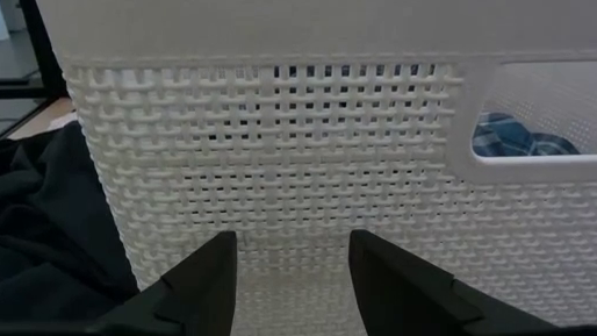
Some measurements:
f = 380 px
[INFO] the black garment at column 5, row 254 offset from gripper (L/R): 152 mm to the left
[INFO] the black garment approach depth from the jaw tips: 87 mm
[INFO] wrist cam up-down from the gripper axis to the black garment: 57 mm down
